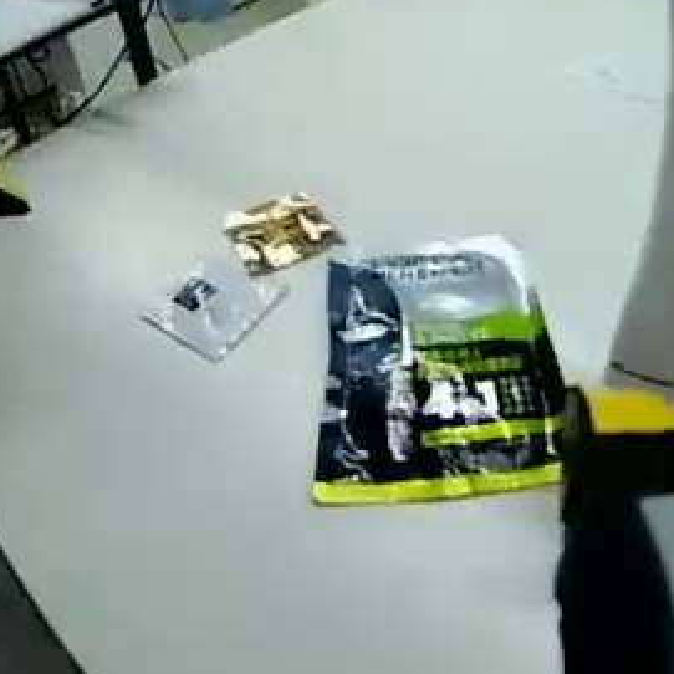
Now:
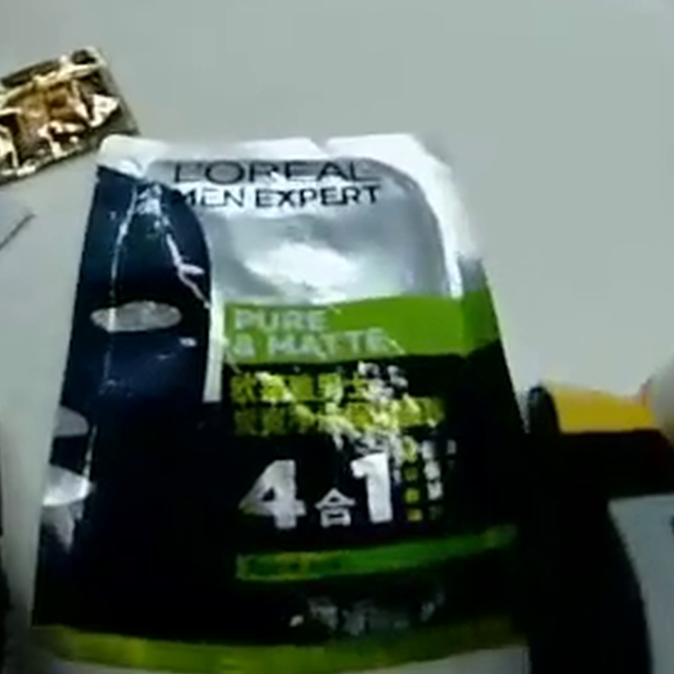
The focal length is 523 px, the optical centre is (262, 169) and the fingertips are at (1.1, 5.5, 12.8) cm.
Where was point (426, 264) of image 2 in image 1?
[510, 299]
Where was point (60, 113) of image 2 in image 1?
[293, 232]
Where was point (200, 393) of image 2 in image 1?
[400, 362]
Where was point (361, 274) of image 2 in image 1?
[476, 305]
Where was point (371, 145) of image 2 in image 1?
[478, 242]
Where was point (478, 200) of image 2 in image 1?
[542, 264]
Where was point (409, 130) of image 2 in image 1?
[499, 231]
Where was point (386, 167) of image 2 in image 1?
[486, 254]
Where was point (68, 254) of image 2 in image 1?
[318, 306]
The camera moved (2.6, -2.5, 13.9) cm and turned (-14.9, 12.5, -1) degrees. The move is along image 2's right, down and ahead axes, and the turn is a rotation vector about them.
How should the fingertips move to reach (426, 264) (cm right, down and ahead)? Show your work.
Match in image 1: (510, 299)
Lens distortion: too large to triangulate
Depth ≈ 14.2 cm
Right of the camera ≈ 4.7 cm
Down from the camera ≈ 2.7 cm
From the fingertips = (right, down, depth) - fingertips = (4.7, 2.7, 14.2) - (1.1, 5.5, 12.8) = (3.6, -2.8, 1.4) cm
Would the fingertips close on that exact spot? no
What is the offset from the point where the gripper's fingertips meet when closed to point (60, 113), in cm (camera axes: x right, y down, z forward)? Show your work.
Match in image 1: (293, 232)
Lens distortion: too large to triangulate
Depth ≈ 19.6 cm
Right of the camera ≈ -8.0 cm
Down from the camera ≈ -2.3 cm
From the fingertips = (right, down, depth) - fingertips = (-8.0, -2.3, 19.6) - (1.1, 5.5, 12.8) = (-9.1, -7.8, 6.8) cm
Would the fingertips close on that exact spot? no
